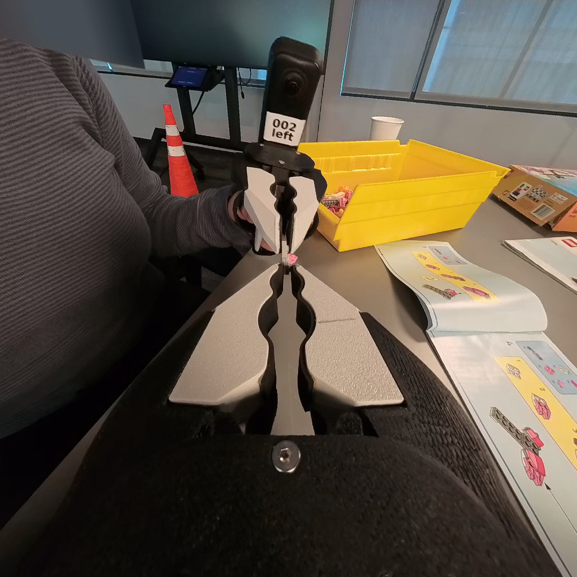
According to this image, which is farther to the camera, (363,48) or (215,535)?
(363,48)

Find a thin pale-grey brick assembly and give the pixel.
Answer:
(284,257)

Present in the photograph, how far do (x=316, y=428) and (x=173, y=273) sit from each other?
40.0 centimetres

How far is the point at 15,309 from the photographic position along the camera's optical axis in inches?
7.35

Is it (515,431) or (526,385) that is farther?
(526,385)

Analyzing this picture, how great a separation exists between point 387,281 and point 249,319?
0.873 feet

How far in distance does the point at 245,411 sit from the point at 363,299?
0.787ft

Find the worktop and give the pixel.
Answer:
[359, 274]

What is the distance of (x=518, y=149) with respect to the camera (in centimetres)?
232.3

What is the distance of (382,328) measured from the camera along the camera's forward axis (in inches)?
3.47

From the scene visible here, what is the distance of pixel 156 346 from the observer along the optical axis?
363mm

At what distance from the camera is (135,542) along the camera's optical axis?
4.0 centimetres

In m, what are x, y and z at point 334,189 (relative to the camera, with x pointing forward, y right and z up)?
(0.499, 0.094, 0.204)

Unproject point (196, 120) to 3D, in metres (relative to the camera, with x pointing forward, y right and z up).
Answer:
(2.875, -1.094, 1.994)

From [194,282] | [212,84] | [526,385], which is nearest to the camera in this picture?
[526,385]

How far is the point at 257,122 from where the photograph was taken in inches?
107.21

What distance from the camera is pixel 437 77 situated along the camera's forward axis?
225.8 cm

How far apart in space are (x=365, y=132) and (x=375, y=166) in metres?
2.608

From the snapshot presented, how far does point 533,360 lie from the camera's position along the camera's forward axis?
0.765 feet
